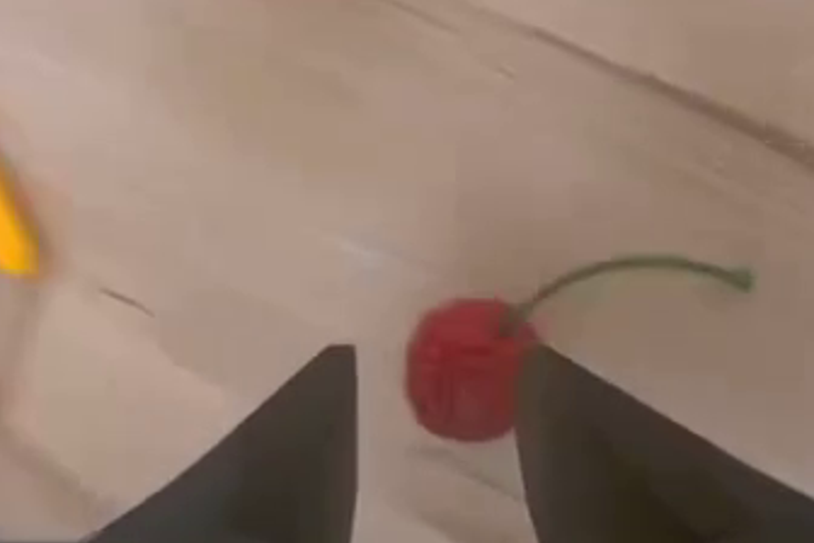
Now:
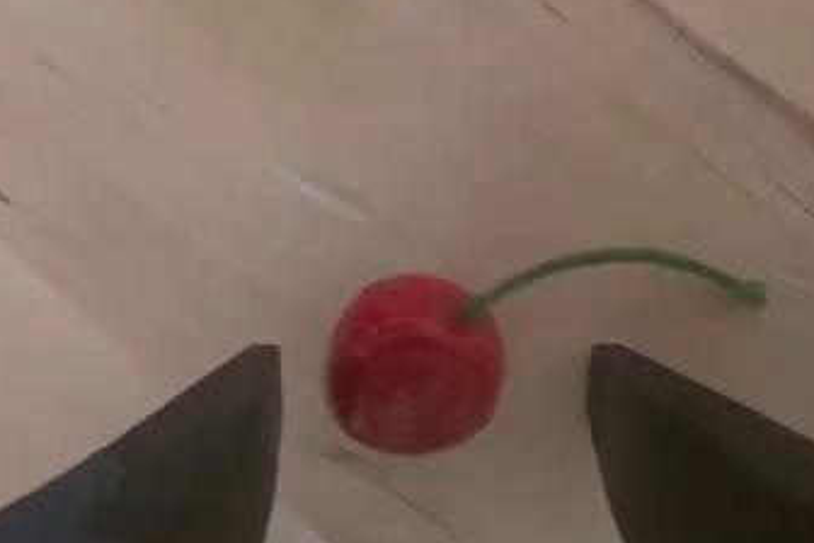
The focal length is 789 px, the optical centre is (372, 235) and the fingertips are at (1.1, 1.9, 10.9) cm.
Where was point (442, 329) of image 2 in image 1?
[491, 338]
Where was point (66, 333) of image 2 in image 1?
[199, 398]
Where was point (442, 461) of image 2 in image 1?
[503, 441]
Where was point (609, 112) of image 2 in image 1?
[584, 147]
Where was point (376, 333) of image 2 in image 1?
[439, 348]
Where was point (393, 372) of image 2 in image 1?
[456, 377]
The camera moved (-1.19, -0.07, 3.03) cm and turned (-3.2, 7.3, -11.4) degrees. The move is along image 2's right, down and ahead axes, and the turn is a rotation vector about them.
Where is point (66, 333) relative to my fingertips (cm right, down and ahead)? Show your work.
Match in image 1: (199, 398)
Lens distortion: small
Without the rotation = (199, 398) rotated by (3.2, -7.3, 11.4) degrees = (67, 310)
Parallax in y = 310 - 333 = -23 px
Pixels from centre = 310 - 235 = 75 px
Depth = (focal length × move down - pixels from centre × move ahead) / parallax = (789 × (-0.07) - 75 × 3.03) / (-23) = (-55.23 - 227.25) / (-23) = -282.48 / (-23) = 12.3 cm
Right of the camera = (x - centre x) × depth / focal length = (66 - 372) × 12.3 / 789 = -4.8 cm
Down from the camera = (y - centre y) × depth / focal length = (333 - 235) × 12.3 / 789 = 1.5 cm
Offset = (right, down, depth) - fingertips = (-4.8, 1.5, 12.3) - (1.1, 1.9, 10.9) = (-5.9, -0.4, 1.4) cm
Between the fingers? no
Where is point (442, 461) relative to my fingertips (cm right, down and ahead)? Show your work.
Match in image 1: (503, 441)
Lens distortion: small
Without the rotation = (503, 441) rotated by (3.2, -7.3, 11.4) degrees = (363, 404)
Parallax in x = 363 - 442 = -79 px
Pixels from centre = 363 - 372 = -9 px
Depth = (focal length × move right - pixels from centre × move ahead) / parallax = (789 × (-1.19) - (-9) × 3.03) / (-79) = (-938.91 - (-27.27)) / (-79) = -911.64 / (-79) = 11.5 cm
Right of the camera = (x - centre x) × depth / focal length = (442 - 372) × 11.5 / 789 = 1.0 cm
Down from the camera = (y - centre y) × depth / focal length = (461 - 235) × 11.5 / 789 = 3.3 cm
Offset = (right, down, depth) - fingertips = (1.0, 3.3, 11.5) - (1.1, 1.9, 10.9) = (-0.1, 1.4, 0.6) cm
Between the fingers? maybe
